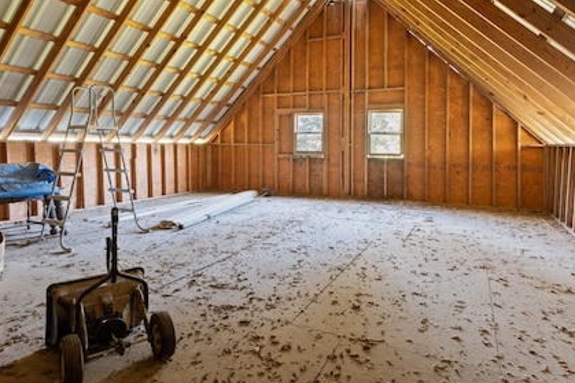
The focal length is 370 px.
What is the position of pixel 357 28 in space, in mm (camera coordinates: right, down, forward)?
(1767, -4134, 8991)

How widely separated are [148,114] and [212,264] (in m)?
5.13

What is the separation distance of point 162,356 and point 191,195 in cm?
785

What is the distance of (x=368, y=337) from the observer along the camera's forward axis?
8.66 ft

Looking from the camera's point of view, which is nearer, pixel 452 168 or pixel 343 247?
pixel 343 247

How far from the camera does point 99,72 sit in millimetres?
6271

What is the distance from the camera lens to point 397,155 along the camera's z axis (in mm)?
9005

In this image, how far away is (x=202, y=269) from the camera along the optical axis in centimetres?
400

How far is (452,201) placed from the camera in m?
8.61

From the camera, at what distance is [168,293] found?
3347 millimetres

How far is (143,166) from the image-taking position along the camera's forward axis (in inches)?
359

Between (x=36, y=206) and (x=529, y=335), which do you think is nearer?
(x=529, y=335)

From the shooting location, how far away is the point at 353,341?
8.47 ft

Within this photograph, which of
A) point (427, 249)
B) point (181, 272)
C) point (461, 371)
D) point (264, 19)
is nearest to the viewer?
point (461, 371)

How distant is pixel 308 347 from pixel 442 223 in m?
4.78

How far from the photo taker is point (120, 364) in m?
2.29

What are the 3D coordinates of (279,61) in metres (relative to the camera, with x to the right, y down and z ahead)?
(-0.22, -3.60, 9.83)

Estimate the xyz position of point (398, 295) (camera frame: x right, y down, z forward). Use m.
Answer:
(0.97, 0.90, 3.35)

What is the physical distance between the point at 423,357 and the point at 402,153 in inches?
279

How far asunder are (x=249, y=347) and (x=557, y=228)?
5.97 metres

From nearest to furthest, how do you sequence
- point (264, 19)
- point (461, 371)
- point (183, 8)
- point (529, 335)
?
point (461, 371) → point (529, 335) → point (183, 8) → point (264, 19)

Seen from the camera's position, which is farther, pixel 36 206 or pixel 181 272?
pixel 36 206

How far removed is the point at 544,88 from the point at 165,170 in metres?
8.38
